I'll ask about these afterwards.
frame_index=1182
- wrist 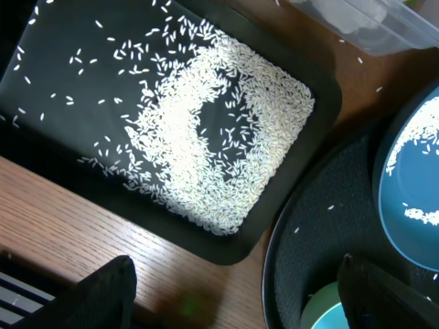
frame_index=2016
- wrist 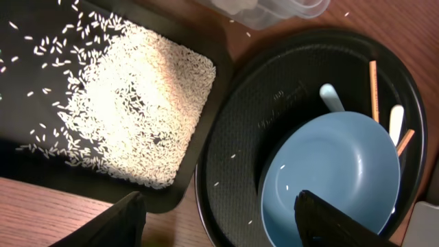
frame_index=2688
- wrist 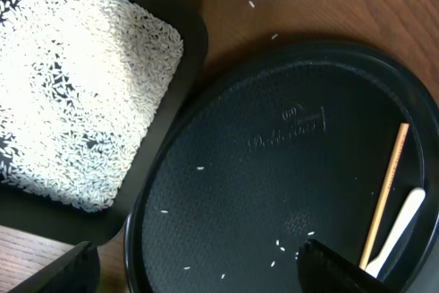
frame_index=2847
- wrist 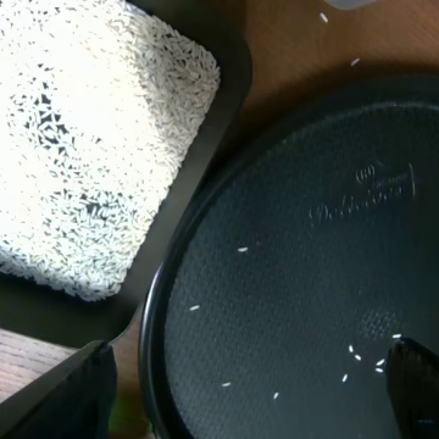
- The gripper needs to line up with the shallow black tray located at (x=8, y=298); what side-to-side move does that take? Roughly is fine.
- 133 mm to the left
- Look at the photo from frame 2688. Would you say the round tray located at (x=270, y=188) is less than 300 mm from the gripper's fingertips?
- Yep
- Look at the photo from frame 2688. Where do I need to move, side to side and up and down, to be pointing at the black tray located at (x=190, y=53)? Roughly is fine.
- 8 mm to the left, 41 mm up
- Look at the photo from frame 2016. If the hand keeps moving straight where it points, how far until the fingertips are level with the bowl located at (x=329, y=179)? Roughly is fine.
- Approx. 188 mm
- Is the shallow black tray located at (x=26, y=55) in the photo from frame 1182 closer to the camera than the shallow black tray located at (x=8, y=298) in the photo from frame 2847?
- Nope
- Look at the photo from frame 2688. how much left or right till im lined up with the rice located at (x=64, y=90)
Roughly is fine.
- 100 mm to the left
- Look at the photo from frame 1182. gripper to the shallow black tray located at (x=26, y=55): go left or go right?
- Left
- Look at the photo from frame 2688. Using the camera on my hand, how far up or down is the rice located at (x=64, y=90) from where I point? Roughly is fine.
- 19 mm up
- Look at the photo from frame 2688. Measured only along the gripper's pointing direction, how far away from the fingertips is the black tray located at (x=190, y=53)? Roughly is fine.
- Approx. 173 mm
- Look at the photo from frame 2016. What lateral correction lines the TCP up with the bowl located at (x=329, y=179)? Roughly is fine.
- 159 mm to the right
